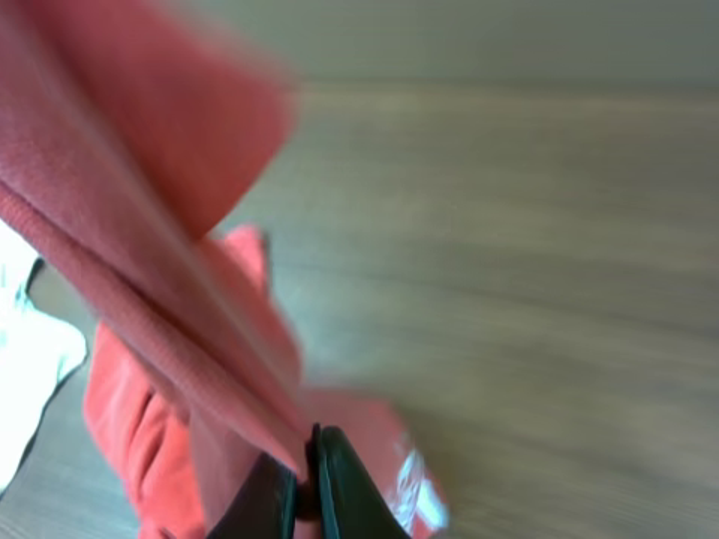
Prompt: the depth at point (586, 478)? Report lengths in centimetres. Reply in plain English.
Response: The camera sees point (586, 478) at a depth of 31.6 centimetres.

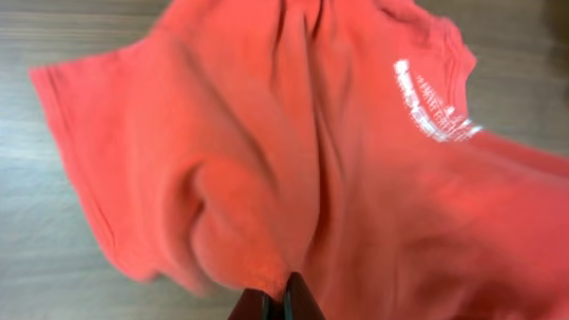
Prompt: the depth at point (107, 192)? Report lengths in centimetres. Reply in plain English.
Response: The camera sees point (107, 192) at a depth of 28.0 centimetres.

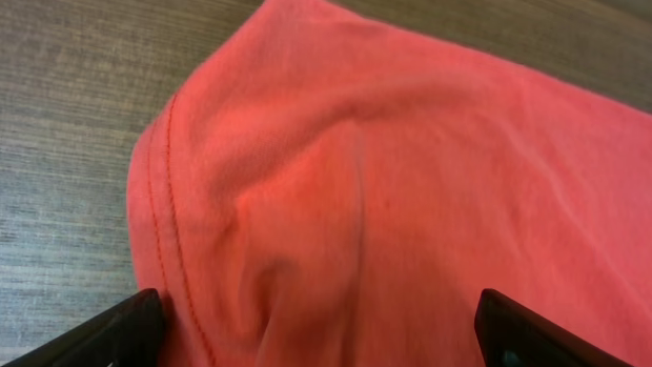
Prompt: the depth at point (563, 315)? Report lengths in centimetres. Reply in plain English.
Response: The camera sees point (563, 315) at a depth of 14.2 centimetres.

